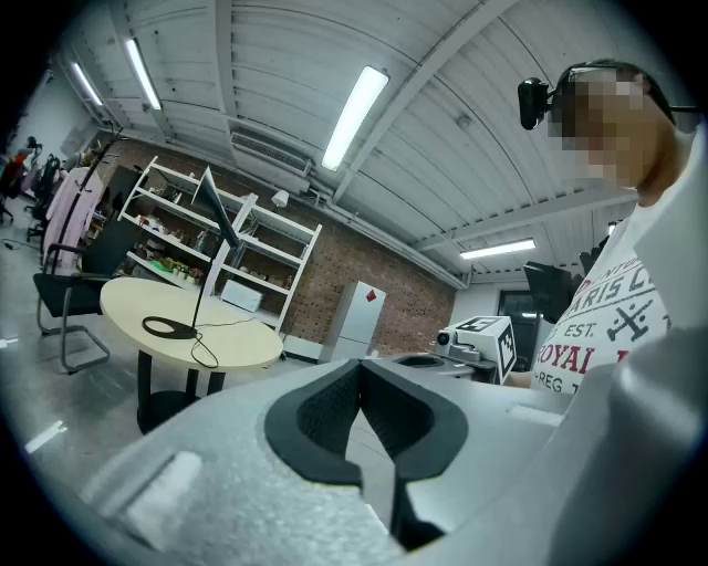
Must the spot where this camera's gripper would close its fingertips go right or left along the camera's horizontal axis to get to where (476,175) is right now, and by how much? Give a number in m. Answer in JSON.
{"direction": "right", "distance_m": 1.306}

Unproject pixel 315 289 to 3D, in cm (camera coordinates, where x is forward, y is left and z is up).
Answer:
(269.1, 65.6, -15.8)

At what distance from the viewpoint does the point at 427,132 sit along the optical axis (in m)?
1.22

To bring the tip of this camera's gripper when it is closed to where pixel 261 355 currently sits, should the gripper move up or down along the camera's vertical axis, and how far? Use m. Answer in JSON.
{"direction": "down", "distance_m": 0.275}

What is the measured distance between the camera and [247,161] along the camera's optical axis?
197.8cm

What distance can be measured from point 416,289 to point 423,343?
4.102 feet

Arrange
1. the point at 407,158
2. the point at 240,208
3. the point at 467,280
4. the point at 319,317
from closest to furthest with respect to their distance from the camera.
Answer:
the point at 407,158, the point at 240,208, the point at 319,317, the point at 467,280

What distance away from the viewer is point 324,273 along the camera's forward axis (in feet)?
9.06

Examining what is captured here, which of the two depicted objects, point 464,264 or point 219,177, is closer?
point 219,177

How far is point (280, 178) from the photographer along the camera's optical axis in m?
2.21

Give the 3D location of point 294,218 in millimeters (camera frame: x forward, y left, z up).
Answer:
(2624, 1024, 1027)

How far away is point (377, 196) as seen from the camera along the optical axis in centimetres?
241.6

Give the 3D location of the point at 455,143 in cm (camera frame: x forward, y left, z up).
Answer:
(120.7, -95.8, 132.0)

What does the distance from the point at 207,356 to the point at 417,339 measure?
3.69 meters

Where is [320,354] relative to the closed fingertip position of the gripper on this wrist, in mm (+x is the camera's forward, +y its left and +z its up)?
(2494, 599, -1190)

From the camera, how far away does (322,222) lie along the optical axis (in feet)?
9.18

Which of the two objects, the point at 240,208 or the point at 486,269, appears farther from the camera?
the point at 486,269

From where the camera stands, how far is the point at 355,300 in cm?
231.0

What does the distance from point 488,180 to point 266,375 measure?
341.1cm

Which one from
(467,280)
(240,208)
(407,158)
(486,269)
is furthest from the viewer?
(467,280)

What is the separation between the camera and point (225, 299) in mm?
1660

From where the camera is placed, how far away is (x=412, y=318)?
11.080 feet

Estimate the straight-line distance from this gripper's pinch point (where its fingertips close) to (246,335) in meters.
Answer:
0.91

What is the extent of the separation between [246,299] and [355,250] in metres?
1.94

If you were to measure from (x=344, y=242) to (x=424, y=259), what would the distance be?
1522 millimetres

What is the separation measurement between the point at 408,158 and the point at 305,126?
4.232 ft

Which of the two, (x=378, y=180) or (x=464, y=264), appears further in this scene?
(x=464, y=264)
